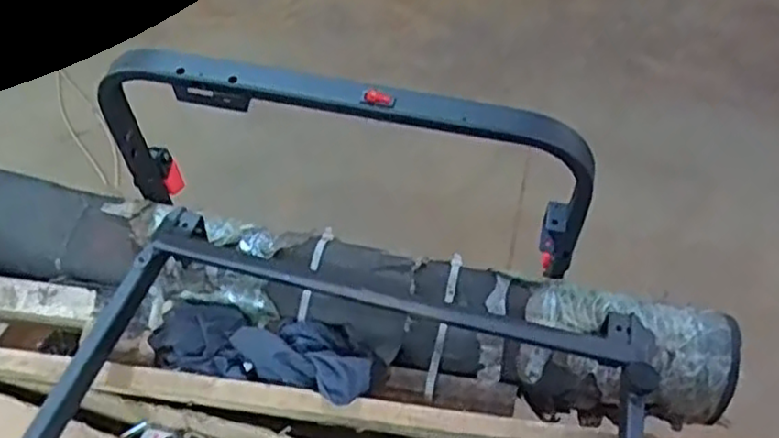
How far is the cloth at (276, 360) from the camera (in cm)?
71.4
